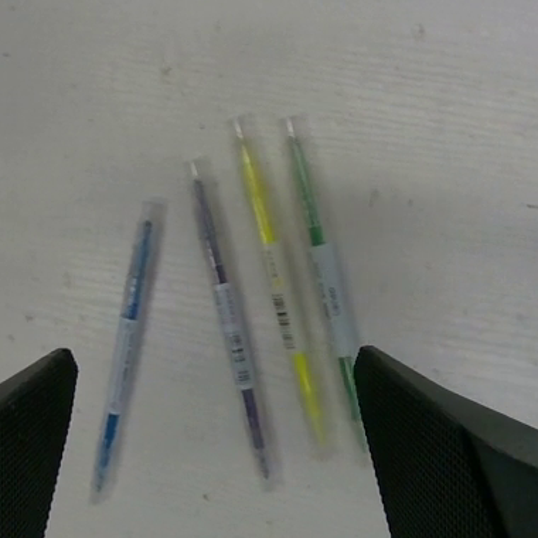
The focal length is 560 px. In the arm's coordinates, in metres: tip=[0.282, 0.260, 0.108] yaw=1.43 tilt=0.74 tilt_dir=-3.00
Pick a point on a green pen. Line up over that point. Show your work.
Green pen: pixel (333, 299)
Going straight down, the gripper lands at: (272, 286)
Gap right in the picture ≈ 0.026 m
Gap up in the picture ≈ -0.004 m
Picture right, in the arm's axes = (cos(yaw), sin(yaw)) = (cos(1.43), sin(1.43)) = (0.140, 0.990)
Picture up, in the arm's axes = (-sin(yaw), cos(yaw)) = (-0.990, 0.140)
Move = gap right × picture right + gap up × picture up = 0.026 × (0.140, 0.990) + (-0.004) × (-0.990, 0.140) = (0.008, 0.025) m
Target = tip + move = (0.282, 0.260) + (0.008, 0.025) = (0.290, 0.285) m
Length of the move = √(0.008² + 0.025²) = 0.026 m
Lined up already (within 0.02 m)? 0.026 ≥ 0.02, so no
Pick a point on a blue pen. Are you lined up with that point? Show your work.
Blue pen: pixel (142, 268)
Going straight down, the gripper lands at: (272, 286)
Gap right in the picture ≈ -0.058 m
Gap up in the picture ≈ 0.006 m
Picture right, in the arm's axes = (cos(yaw), sin(yaw)) = (cos(1.43), sin(1.43)) = (0.140, 0.990)
Picture up, in the arm's axes = (-sin(yaw), cos(yaw)) = (-0.990, 0.140)
Move = gap right × picture right + gap up × picture up = -0.058 × (0.140, 0.990) + 0.006 × (-0.990, 0.140) = (-0.014, -0.057) m
Target = tip + move = (0.282, 0.260) + (-0.014, -0.057) = (0.268, 0.203) m
Length of the move = √((-0.014)² + (-0.057)²) = 0.059 m
Lined up (within 0.02 m)? 0.059 ≥ 0.02, so no
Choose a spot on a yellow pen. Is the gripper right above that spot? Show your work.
Yellow pen: pixel (252, 173)
Going straight down, the gripper lands at: (272, 286)
Gap right in the picture ≈ -0.009 m
Gap up in the picture ≈ 0.047 m
Picture right, in the arm's axes = (cos(yaw), sin(yaw)) = (cos(1.43), sin(1.43)) = (0.140, 0.990)
Picture up, in the arm's axes = (-sin(yaw), cos(yaw)) = (-0.990, 0.140)
Move = gap right × picture right + gap up × picture up = -0.009 × (0.140, 0.990) + 0.047 × (-0.990, 0.140) = (-0.048, -0.002) m
Target = tip + move = (0.282, 0.260) + (-0.048, -0.002) = (0.234, 0.258) m
Length of the move = √((-0.048)² + (-0.002)²) = 0.048 m
Lined up (within 0.02 m)? 0.048 ≥ 0.02, so no
